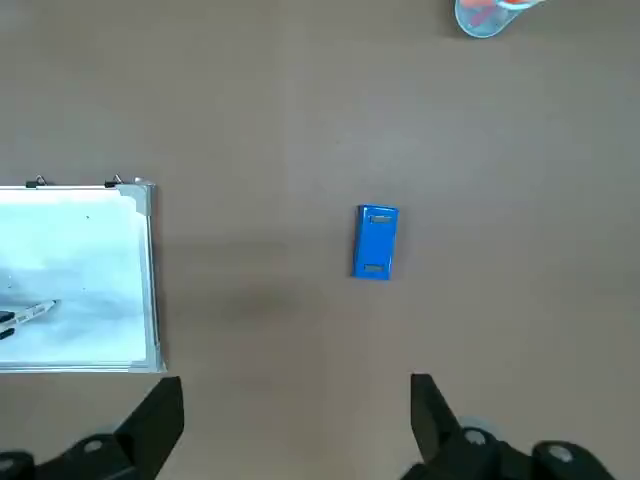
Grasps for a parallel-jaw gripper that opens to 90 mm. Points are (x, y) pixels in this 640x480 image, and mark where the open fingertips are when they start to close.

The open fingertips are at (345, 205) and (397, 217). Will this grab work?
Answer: No

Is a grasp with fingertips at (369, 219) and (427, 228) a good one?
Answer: No

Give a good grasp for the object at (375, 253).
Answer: [[349, 238], [397, 243]]

